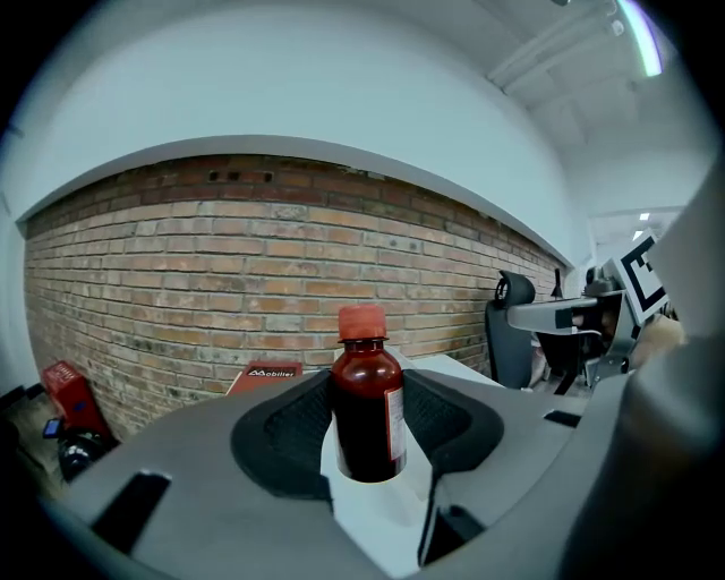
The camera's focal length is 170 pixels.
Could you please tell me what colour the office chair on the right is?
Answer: The office chair is black.
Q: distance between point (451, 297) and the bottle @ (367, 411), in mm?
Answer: 711 millimeters
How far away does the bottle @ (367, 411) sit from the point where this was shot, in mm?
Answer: 81 millimeters
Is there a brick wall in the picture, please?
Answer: Yes, there is a brick wall in the background.
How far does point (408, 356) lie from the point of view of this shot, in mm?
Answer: 635 millimeters
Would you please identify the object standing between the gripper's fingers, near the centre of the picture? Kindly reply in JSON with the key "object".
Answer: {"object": "bottle"}
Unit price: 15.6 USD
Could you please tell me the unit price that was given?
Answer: 15.6 USD
